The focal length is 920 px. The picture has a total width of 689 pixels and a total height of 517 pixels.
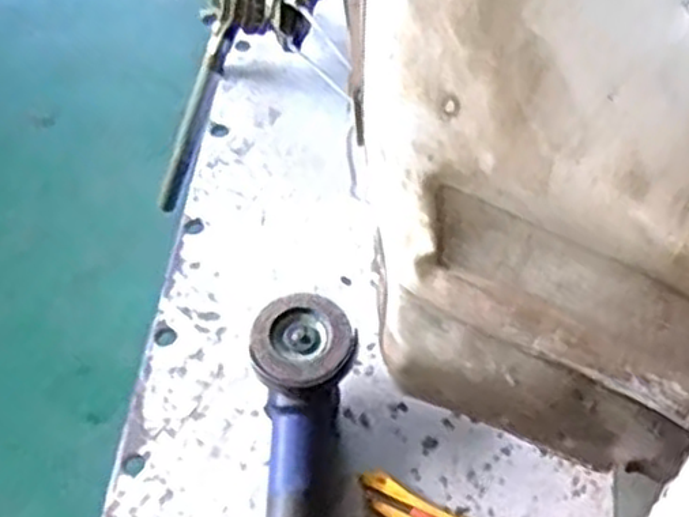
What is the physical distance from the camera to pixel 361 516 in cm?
88.2

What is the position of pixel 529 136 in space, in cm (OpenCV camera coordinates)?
(5.9, -3.8, 29.5)

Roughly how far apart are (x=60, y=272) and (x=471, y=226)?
1521mm

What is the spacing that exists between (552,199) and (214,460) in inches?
27.22

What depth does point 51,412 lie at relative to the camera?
1597 millimetres

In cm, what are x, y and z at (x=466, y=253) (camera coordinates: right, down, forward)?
(4.8, -0.2, 36.6)

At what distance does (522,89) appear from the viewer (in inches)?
11.35

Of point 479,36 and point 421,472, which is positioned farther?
point 421,472

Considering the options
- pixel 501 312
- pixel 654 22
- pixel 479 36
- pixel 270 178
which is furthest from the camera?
pixel 270 178

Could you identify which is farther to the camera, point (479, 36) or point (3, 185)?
point (3, 185)

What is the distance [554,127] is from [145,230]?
1.56 m

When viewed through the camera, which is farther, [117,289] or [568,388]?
[117,289]

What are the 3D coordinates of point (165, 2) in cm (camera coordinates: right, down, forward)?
(-37.9, -54.4, 208.8)

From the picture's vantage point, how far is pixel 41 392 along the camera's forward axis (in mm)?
1608

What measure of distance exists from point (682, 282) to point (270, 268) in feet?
2.59

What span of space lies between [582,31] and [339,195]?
32.59 inches

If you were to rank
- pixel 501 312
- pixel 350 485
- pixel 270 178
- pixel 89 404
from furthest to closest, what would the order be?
pixel 89 404
pixel 270 178
pixel 350 485
pixel 501 312

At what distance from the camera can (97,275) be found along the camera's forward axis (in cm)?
175.9

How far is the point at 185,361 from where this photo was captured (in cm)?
99.6

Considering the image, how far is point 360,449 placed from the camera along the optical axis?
3.008 ft

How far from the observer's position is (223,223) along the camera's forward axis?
1.10 meters

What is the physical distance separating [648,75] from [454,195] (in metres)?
0.10

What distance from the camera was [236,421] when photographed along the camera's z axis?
0.95m
